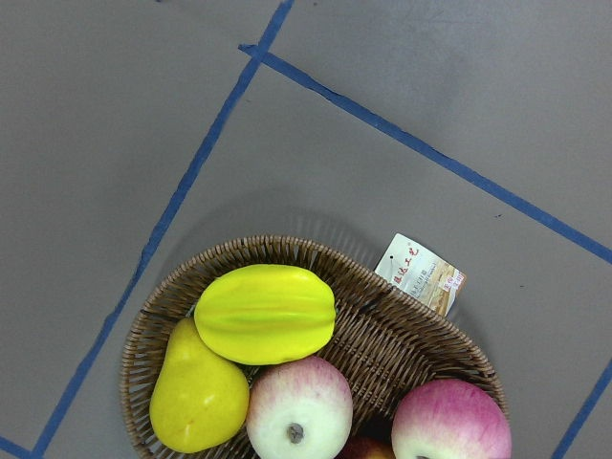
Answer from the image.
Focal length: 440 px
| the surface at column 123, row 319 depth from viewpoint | 376mm |
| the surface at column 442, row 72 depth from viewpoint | 367mm |
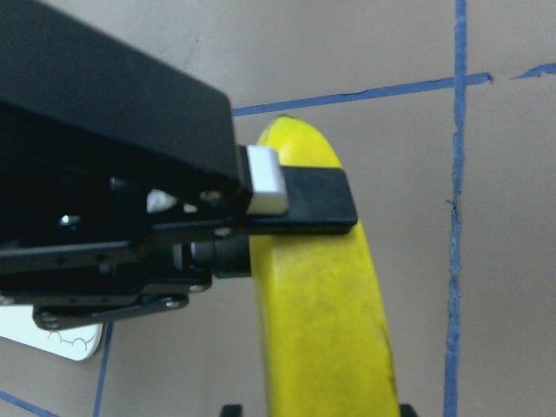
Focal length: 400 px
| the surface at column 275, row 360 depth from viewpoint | 116mm |
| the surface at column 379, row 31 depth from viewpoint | 402mm |
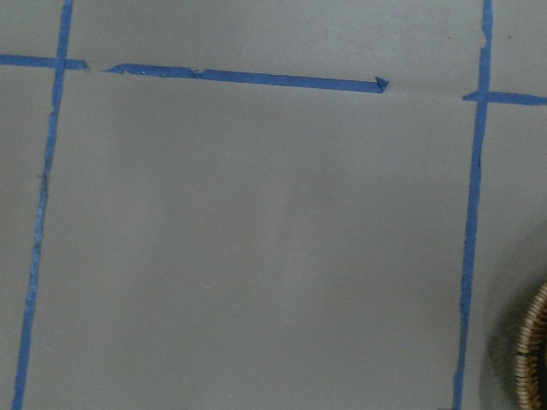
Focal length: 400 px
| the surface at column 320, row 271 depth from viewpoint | 361mm |
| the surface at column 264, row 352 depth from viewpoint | 360mm |
